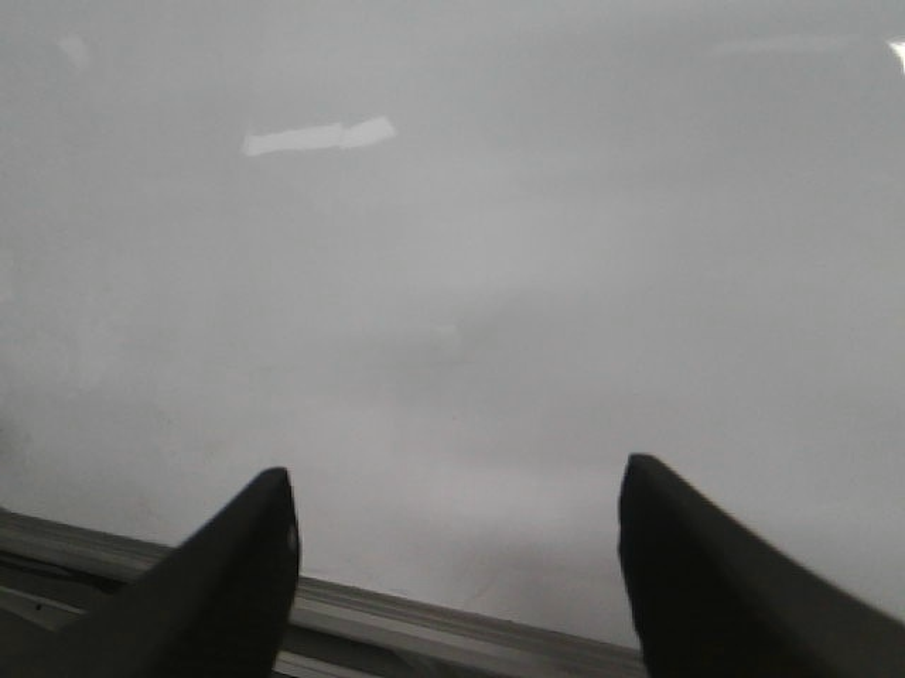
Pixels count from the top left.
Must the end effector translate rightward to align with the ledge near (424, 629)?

no

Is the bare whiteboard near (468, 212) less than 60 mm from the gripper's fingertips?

no

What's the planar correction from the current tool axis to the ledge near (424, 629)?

left: 1.1 cm, down: 10.9 cm

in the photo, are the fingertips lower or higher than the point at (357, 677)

higher

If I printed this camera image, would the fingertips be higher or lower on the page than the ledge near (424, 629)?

higher

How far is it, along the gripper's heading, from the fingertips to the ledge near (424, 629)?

8.6 cm

